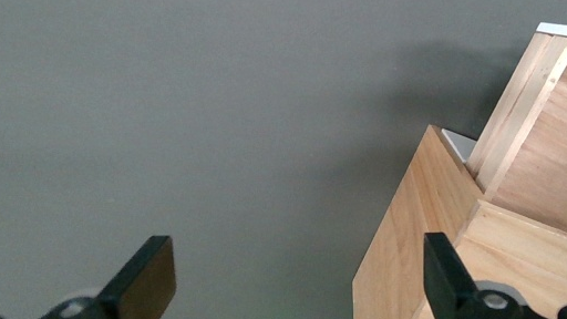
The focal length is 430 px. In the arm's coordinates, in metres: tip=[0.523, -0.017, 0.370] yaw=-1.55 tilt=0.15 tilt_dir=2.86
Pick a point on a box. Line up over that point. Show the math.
Box: at (408, 273)
Going straight down, the gripper lands at: (333, 79)
Error right in the image ≈ 0.077 m
Error up in the image ≈ -0.172 m
Image right, in the arm's axes = (cos(yaw), sin(yaw)) = (cos(-1.55), sin(-1.55)) = (0.021, -1.000)
Image up, in the arm's axes = (-sin(yaw), cos(yaw)) = (1.000, 0.021)
Move = error right × image right + error up × image up = 0.077 × (0.021, -1.000) + (-0.172) × (1.000, 0.021) = (-0.170, -0.081) m
Goal = tip + move = (0.523, -0.017) + (-0.170, -0.081) = (0.353, -0.098) m
Length of the move = √((-0.170)² + (-0.081)²) = 0.188 m
Lined up already (within 0.02 m)? 0.188 ≥ 0.02, so no
